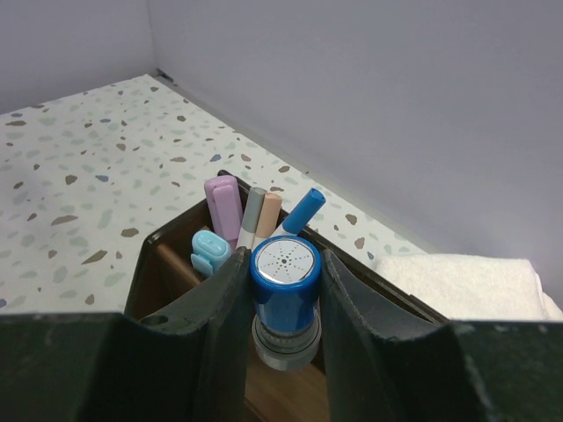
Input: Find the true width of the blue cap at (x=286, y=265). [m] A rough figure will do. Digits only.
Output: 0.02
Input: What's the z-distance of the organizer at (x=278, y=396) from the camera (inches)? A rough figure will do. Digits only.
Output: 8
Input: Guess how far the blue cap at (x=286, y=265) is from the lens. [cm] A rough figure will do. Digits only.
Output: 13
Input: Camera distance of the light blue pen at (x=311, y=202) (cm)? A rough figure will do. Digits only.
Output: 21
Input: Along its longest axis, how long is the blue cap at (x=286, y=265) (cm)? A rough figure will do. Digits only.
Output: 4
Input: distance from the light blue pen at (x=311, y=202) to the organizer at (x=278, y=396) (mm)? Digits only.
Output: 121
